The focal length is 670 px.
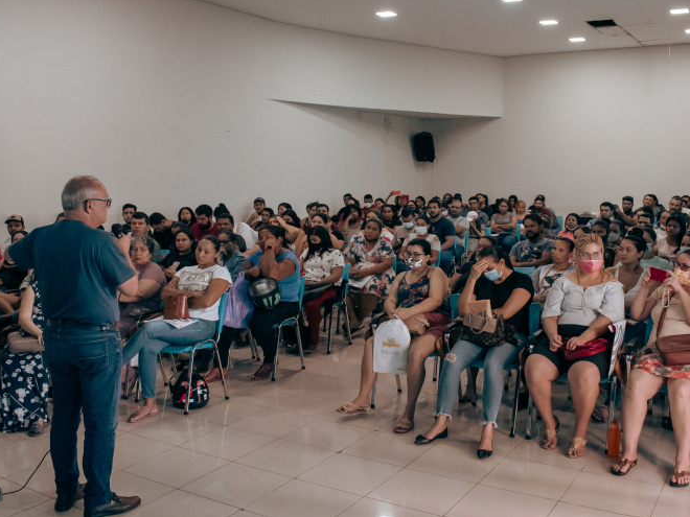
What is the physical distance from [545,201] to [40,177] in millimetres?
10784

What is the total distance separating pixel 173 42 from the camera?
33.1 ft

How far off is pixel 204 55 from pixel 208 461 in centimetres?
804

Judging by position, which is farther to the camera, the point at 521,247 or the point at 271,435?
the point at 521,247

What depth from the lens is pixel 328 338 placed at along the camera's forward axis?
6.49 metres

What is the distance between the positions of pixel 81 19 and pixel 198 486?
24.2 feet

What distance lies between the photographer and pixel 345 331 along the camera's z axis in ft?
23.2

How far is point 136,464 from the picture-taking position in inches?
154

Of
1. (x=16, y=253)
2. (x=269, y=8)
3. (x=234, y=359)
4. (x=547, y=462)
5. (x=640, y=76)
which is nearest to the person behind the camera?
(x=16, y=253)

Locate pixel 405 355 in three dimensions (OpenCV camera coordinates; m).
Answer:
(0.41, 0.66, 4.54)

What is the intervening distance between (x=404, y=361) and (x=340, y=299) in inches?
85.4

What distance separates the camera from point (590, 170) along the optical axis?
14.8m

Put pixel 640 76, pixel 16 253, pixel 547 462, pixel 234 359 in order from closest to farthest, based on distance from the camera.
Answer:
pixel 16 253, pixel 547 462, pixel 234 359, pixel 640 76

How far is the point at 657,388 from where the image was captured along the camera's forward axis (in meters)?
3.75

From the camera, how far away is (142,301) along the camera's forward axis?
209 inches

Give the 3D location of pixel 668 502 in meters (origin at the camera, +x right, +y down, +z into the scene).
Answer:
(1.58, 1.19, 3.25)

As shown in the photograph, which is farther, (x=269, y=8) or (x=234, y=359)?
(x=269, y=8)

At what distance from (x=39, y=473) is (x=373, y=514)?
194cm

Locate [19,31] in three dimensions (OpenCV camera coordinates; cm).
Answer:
(-397, -277, 829)

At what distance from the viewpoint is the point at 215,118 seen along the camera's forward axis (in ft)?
35.5

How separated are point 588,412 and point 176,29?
28.0 ft

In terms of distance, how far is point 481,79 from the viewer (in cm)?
1530
